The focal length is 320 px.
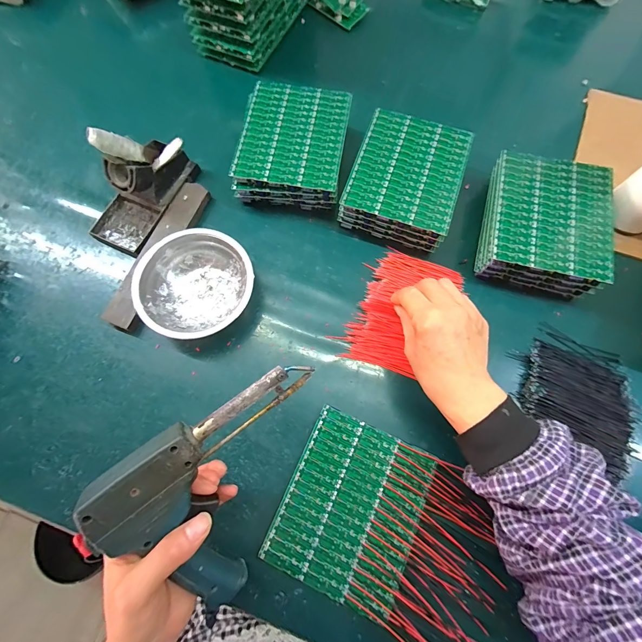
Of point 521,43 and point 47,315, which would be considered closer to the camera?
point 47,315

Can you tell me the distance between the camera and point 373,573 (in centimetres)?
29.1

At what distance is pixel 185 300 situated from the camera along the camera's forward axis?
38.6cm

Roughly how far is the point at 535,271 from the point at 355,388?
233 mm

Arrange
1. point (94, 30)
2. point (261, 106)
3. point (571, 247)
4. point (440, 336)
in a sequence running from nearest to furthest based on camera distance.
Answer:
point (440, 336) < point (571, 247) < point (261, 106) < point (94, 30)

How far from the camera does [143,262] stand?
1.182ft

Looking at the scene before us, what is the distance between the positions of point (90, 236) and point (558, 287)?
568mm

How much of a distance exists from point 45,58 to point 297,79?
1.354ft

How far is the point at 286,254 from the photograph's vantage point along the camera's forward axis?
40.5 centimetres

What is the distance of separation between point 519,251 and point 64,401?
516 millimetres

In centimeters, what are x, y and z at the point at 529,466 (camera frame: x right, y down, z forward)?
(15.6, 10.9, 24.0)

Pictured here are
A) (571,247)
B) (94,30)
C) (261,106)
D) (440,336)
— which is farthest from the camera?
(94,30)

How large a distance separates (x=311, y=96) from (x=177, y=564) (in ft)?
1.628

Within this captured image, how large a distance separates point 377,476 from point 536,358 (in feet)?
0.705

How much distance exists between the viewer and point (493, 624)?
28.6 cm

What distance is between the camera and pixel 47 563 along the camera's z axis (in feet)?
2.437

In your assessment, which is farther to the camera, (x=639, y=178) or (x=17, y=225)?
(x=17, y=225)

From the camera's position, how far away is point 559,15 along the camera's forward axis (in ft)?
1.734

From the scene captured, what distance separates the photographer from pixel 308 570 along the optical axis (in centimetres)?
29.1

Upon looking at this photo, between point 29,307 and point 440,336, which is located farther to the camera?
point 29,307

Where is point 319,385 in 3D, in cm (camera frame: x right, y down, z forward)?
(-0.2, 7.2, 35.6)

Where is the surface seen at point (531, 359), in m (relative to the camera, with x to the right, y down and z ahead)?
(0.231, 0.042, 0.351)

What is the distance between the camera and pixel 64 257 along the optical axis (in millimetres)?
397
